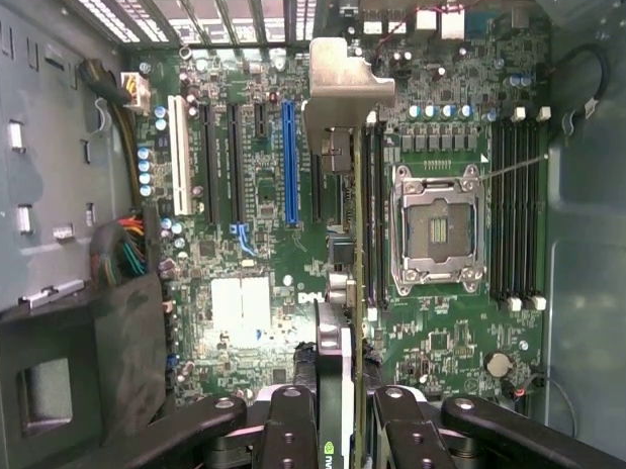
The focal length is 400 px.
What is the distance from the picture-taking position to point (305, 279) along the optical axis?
1.036 ft

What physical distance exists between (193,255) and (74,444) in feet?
0.49

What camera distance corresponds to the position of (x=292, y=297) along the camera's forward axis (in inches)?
12.46

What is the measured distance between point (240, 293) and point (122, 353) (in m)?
0.10

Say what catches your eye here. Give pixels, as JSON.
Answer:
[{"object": "gpu", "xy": [339, 358]}]

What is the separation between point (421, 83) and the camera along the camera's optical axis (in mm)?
307

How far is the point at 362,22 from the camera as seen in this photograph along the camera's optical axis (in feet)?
0.95

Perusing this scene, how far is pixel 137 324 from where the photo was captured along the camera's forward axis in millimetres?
244

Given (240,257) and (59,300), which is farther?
(240,257)

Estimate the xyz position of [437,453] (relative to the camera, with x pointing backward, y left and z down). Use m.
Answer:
(-0.077, -0.025, 0.043)

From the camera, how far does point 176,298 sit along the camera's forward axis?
31.2 cm

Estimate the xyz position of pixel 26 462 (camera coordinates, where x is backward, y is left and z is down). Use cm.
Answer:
(-17.4, 12.7, 10.1)

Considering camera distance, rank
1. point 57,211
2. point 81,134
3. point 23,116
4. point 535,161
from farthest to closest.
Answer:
point 535,161 > point 81,134 > point 57,211 > point 23,116

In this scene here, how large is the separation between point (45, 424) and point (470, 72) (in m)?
0.35

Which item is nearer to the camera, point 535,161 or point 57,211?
point 57,211

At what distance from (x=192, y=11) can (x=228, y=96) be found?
6.7cm

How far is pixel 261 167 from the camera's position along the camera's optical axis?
12.08 inches

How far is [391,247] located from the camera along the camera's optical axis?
0.32m
